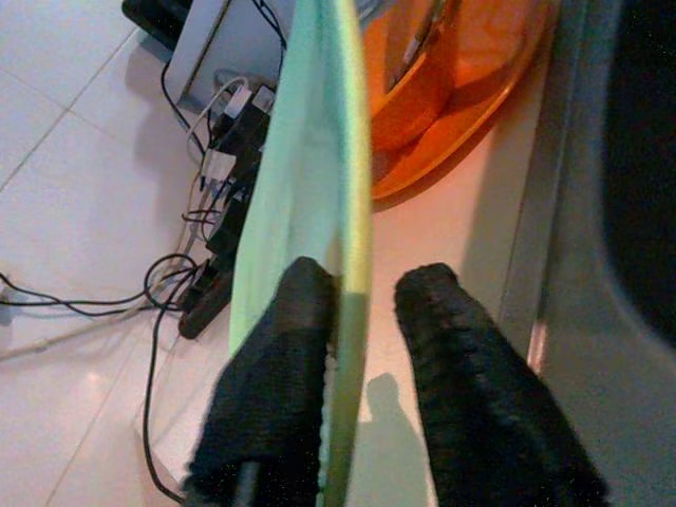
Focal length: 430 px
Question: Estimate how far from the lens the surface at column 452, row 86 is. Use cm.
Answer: 32.6 cm.

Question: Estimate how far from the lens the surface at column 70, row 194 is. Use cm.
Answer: 64.8 cm.

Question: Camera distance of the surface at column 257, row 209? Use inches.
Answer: 8.4 in.

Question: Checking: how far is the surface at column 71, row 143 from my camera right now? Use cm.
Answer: 67.0 cm.

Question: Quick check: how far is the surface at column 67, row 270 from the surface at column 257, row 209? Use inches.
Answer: 21.4 in.

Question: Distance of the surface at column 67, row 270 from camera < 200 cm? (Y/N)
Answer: Y.

